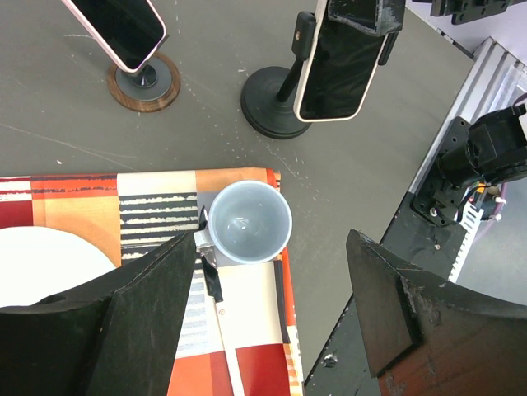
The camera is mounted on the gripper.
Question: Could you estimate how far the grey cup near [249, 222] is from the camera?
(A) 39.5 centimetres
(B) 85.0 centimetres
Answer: A

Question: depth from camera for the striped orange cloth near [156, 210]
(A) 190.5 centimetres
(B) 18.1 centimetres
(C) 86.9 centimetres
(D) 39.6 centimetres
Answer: D

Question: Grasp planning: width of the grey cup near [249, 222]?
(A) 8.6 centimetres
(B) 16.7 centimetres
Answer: A

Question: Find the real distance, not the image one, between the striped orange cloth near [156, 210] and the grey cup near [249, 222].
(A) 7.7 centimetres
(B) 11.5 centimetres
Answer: B

